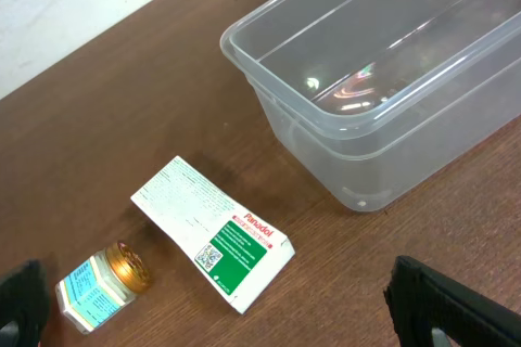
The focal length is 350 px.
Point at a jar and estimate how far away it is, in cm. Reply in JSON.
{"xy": [107, 281], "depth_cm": 22.3}
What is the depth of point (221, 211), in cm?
23.3
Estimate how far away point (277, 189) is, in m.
0.26
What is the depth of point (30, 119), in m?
0.48
